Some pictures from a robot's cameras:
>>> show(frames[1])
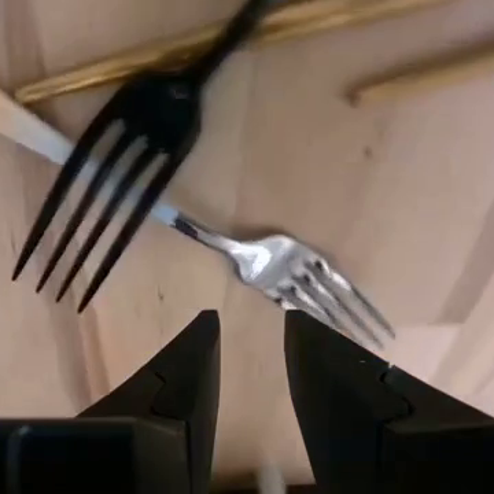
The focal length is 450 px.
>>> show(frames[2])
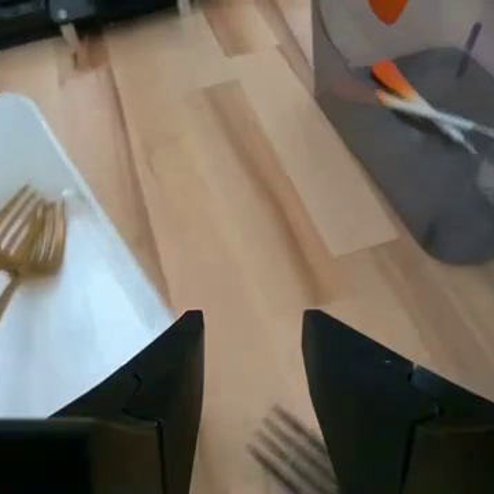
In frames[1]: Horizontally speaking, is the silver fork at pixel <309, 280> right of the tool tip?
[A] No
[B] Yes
B
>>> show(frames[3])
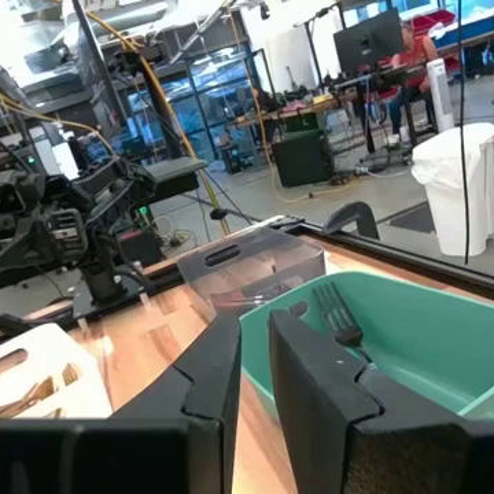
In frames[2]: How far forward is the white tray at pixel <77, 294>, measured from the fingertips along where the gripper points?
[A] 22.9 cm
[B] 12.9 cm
B
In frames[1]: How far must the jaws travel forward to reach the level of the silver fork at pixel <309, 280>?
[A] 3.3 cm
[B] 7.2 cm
A
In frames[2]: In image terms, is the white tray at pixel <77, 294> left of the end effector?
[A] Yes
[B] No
A
